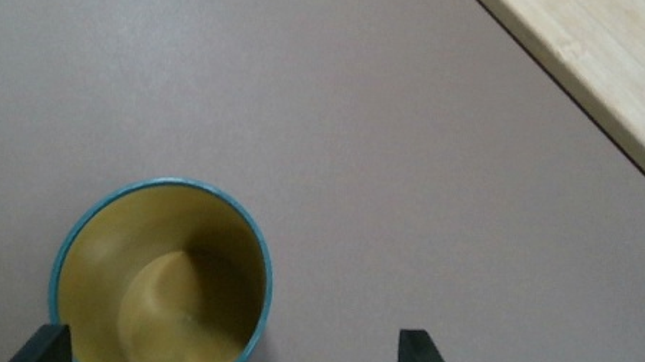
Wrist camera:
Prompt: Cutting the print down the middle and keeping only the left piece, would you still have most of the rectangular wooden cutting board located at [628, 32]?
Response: no

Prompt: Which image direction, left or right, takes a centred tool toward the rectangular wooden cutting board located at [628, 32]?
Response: right

